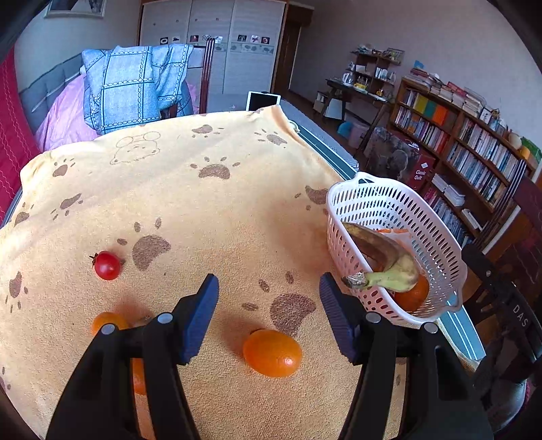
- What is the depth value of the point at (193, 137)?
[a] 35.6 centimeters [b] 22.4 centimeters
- a
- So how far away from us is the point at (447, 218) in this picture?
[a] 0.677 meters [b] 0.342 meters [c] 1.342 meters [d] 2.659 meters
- c
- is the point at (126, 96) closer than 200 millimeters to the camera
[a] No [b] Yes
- a
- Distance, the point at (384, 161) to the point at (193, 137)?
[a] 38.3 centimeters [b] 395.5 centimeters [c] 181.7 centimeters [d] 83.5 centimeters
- c
